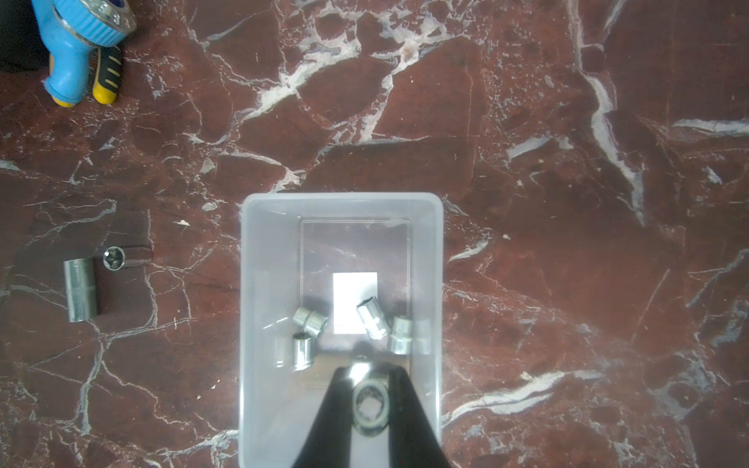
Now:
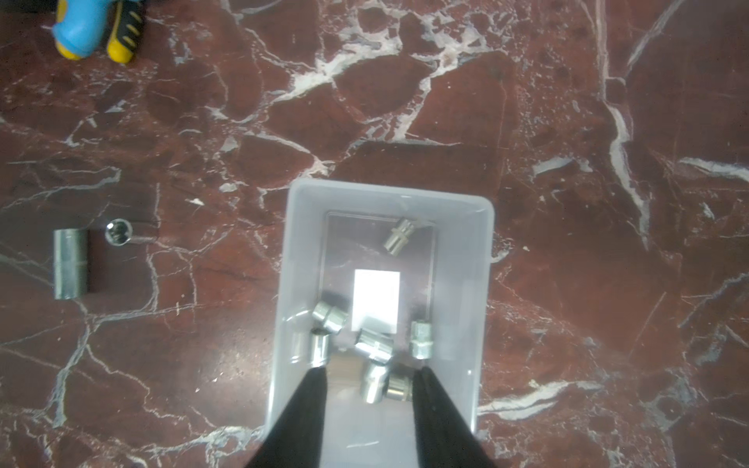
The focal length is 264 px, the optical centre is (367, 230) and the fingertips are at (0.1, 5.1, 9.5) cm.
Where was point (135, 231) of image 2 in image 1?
[129, 256]
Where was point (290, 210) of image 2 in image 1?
[244, 226]
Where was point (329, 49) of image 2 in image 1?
[290, 62]
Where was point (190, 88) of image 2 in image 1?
[169, 118]
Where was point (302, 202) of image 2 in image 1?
[259, 217]
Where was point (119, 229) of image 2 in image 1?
[118, 255]
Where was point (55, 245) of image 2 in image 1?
[65, 274]
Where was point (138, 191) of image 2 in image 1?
[132, 219]
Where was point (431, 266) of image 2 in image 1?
[408, 264]
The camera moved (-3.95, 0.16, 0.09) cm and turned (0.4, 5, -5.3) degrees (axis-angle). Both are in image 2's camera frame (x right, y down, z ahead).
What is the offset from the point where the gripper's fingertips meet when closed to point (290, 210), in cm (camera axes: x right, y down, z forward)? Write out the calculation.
Same point in image 1: (244, 226)
Lens distortion: small
Without the rotation = (244, 226) rotated by (-0.4, -5, 5.3) degrees = (216, 215)
Disparity in x = 216 - 290 = -74 px
Pixels from centre = 216 - 367 = -151 px
Depth = (focal length * move right - pixels from centre * move ahead) / disparity = (264 * (-3.95) - (-151) * 0.09) / (-74) = (-1042.8 - (-13.59)) / (-74) = -1029.21 / (-74) = 13.9 cm
Right of the camera = (x - centre x) * depth / focal length = (290 - 367) * 13.9 / 264 = -4.1 cm
Down from the camera = (y - centre y) * depth / focal length = (210 - 230) * 13.9 / 264 = -1.1 cm
Offset = (right, down, depth) - fingertips = (-4.1, -1.1, 13.9) - (0.1, 5.1, 9.5) = (-4.2, -6.2, 4.4) cm
Is that point where the fingertips would close? no
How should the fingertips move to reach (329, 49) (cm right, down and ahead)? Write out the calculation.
Same point in image 1: (290, 62)
Lens distortion: small
Without the rotation = (290, 62) rotated by (-0.4, -5, 5.3) degrees = (281, 52)
Disparity in x = 281 - 329 = -48 px
Pixels from centre = 281 - 367 = -86 px
Depth = (focal length * move right - pixels from centre * move ahead) / disparity = (264 * (-3.95) - (-86) * 0.09) / (-48) = (-1042.8 - (-7.74)) / (-48) = -1035.06 / (-48) = 21.6 cm
Right of the camera: about -3.1 cm
Down from the camera: about -13.9 cm
Offset = (right, down, depth) - fingertips = (-3.1, -13.9, 21.6) - (0.1, 5.1, 9.5) = (-3.2, -19.0, 12.1) cm
Is that point where the fingertips would close? no
